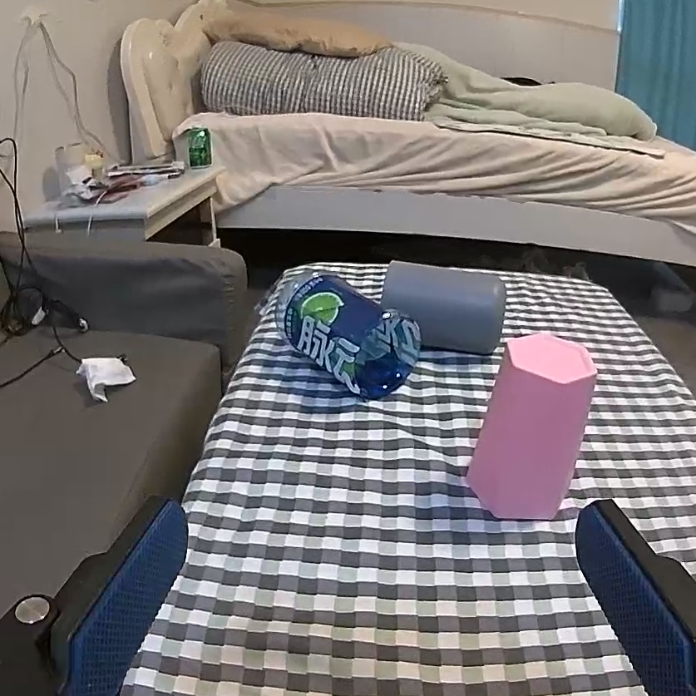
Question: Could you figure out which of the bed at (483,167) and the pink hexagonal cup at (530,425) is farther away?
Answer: the bed

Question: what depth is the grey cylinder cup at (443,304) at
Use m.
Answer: about 0.415 meters

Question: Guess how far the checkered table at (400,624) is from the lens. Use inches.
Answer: about 8.9 inches

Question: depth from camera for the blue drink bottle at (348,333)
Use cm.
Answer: about 35.4 centimeters

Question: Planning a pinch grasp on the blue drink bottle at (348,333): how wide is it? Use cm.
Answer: about 6.2 centimeters

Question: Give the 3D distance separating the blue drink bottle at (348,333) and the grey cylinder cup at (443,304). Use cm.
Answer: about 10.0 centimeters

